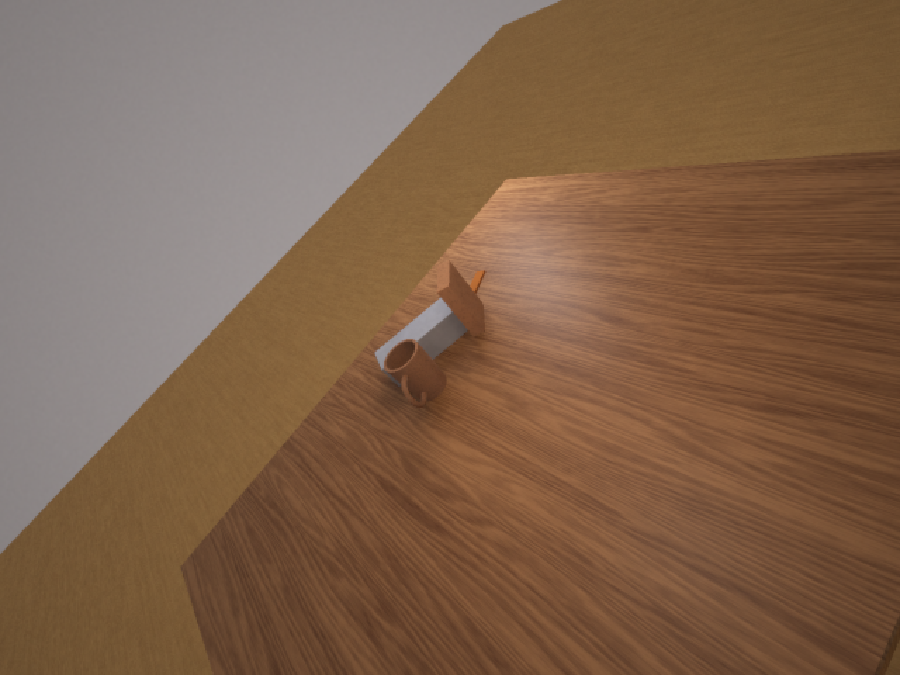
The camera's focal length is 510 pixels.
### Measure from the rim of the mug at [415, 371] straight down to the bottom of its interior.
About 9.2 centimetres

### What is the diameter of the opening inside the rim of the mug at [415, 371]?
About 6.2 centimetres

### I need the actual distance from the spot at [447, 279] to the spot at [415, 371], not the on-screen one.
About 17.1 centimetres

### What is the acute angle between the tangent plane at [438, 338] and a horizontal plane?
About 90 degrees

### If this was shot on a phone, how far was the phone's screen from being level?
About 56 degrees

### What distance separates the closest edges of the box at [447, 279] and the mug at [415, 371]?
About 8.5 centimetres

